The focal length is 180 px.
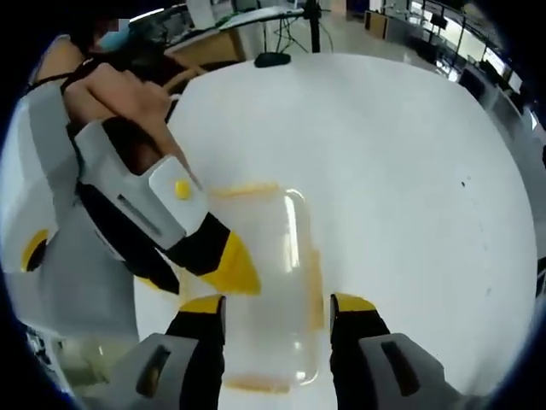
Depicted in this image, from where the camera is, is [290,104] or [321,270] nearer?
[321,270]

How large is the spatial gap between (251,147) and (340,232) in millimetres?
179

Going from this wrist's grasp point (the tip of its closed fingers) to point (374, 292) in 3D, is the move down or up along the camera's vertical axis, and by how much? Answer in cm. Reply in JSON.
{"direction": "down", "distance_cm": 3.9}

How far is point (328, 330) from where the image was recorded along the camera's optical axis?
6.37 inches

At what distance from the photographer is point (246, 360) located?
158 millimetres

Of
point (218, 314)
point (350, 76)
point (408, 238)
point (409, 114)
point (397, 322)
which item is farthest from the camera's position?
point (350, 76)

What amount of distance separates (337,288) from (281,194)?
13.3cm

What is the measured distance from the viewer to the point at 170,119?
1.144 ft

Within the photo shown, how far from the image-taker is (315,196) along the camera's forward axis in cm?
22.1

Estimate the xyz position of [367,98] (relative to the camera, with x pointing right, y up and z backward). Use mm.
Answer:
(187, 227, -282)

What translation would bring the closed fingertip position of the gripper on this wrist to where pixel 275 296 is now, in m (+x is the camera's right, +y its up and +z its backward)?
(-0.010, -0.041, -0.057)

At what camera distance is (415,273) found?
0.17 m

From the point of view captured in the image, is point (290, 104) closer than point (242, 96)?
Yes

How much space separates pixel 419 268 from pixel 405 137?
0.720ft

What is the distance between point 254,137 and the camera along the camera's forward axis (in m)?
0.27

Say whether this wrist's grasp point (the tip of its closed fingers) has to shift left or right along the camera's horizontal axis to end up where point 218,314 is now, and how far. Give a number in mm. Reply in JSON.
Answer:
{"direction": "left", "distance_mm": 41}

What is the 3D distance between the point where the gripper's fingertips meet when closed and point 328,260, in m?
0.08

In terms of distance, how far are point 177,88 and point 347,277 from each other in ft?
2.93

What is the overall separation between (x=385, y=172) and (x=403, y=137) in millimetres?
97

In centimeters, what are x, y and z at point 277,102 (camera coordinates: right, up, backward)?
(0.5, 20.3, -30.0)

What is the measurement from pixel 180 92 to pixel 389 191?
84.1 cm

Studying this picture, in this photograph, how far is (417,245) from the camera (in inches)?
6.98

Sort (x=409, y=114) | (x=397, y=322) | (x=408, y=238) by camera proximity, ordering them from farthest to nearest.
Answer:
(x=409, y=114) > (x=408, y=238) > (x=397, y=322)

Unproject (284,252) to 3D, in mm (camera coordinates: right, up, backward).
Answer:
(11, -48, -202)

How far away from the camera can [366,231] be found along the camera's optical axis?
7.73 inches

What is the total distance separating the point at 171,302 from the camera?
0.638ft
